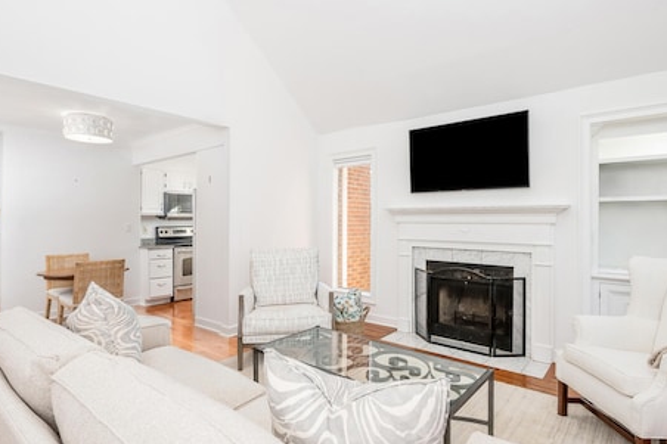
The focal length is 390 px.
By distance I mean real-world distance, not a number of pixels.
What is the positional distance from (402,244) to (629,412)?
8.58ft

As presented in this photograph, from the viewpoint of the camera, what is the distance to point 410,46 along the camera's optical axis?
3.42m

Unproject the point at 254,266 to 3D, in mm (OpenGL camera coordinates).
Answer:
(-737, -415, -3660)

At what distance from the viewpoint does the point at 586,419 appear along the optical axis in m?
2.31

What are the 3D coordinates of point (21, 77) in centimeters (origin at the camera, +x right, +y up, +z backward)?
(-210, 98, -266)

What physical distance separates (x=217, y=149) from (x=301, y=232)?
1.39m

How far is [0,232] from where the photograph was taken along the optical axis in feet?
15.6

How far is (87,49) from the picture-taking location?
295cm

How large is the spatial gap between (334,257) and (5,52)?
11.8 ft

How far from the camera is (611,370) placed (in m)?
1.95

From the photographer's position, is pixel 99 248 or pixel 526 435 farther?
pixel 99 248

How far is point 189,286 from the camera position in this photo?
20.2 feet

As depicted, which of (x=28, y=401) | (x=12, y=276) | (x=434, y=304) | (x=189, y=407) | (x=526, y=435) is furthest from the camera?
(x=12, y=276)

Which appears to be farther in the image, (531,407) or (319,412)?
(531,407)

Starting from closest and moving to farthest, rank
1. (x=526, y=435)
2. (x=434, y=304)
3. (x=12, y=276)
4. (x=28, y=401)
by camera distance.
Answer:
(x=28, y=401) → (x=526, y=435) → (x=434, y=304) → (x=12, y=276)

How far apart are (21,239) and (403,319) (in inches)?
187

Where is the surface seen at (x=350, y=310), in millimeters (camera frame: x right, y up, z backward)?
(166, -843, -3691)

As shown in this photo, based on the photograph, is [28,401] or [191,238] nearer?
[28,401]

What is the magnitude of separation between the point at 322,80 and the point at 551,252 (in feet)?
9.33

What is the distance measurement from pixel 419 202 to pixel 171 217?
4396 millimetres

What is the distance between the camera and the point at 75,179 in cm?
536

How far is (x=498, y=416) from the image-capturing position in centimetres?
237

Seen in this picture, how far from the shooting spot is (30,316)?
5.21ft
